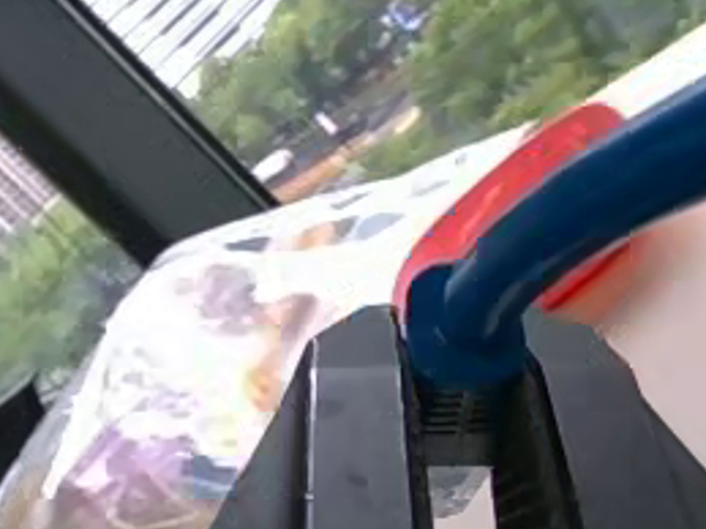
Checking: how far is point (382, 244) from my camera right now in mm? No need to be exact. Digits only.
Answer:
547
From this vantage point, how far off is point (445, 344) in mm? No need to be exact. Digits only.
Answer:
81
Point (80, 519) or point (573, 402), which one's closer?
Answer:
point (573, 402)
